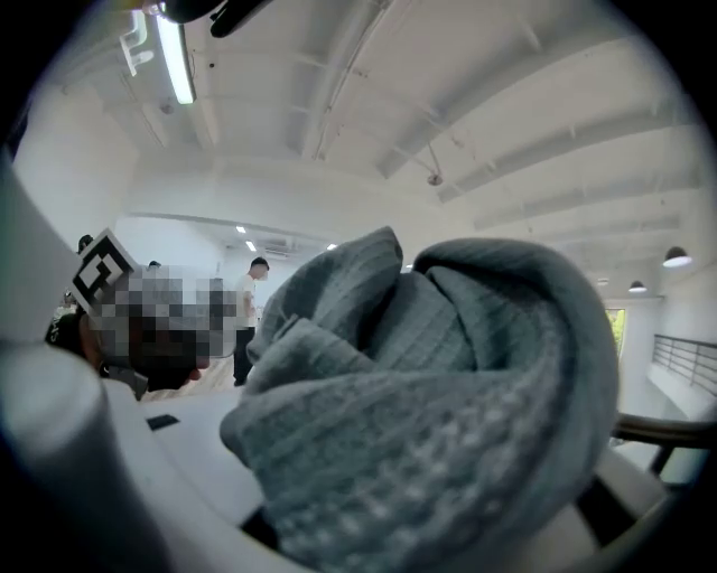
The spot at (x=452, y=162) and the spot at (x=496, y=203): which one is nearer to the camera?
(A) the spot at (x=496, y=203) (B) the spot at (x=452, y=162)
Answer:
(B)
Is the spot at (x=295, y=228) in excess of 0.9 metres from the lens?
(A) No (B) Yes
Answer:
(B)
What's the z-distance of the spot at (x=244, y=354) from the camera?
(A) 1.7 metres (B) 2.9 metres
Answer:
(A)
